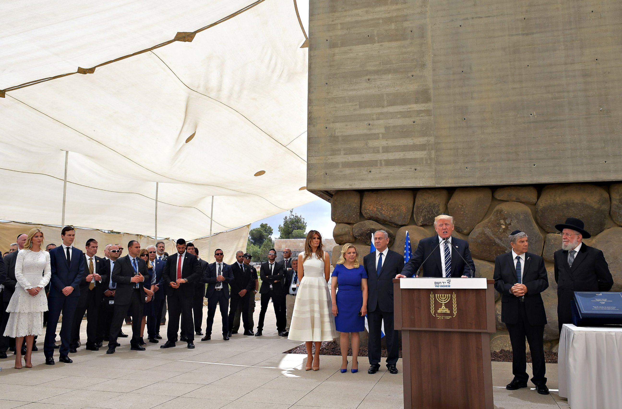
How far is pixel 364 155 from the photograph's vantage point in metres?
5.80

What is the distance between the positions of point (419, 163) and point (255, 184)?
280 inches

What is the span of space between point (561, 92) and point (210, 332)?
6.12 meters

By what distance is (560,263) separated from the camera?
411 cm

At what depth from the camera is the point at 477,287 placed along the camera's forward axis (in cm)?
314

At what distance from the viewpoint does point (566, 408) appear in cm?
341

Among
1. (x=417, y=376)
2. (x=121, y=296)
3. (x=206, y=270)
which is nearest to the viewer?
(x=417, y=376)

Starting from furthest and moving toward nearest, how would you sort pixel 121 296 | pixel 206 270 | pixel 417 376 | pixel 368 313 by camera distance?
1. pixel 206 270
2. pixel 121 296
3. pixel 368 313
4. pixel 417 376

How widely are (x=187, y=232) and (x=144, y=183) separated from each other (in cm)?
515

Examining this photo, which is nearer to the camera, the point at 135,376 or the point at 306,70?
the point at 135,376

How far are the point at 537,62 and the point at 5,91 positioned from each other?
7.12m

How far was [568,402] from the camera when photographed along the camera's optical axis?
3.51 meters

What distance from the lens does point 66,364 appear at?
5301 mm

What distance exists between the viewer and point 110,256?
21.6 ft

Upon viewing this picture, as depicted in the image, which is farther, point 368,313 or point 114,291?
point 114,291

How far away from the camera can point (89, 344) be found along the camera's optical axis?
21.0 ft

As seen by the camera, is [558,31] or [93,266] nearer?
[558,31]

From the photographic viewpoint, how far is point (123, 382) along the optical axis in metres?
4.33

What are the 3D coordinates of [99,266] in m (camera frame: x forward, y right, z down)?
(6.68, -3.08, 0.91)

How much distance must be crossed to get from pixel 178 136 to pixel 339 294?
5.32m

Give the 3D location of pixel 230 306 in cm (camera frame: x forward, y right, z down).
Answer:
(820, -143, 181)

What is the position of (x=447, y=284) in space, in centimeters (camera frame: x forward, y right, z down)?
(320, 95, 56)

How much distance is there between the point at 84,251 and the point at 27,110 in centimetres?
636
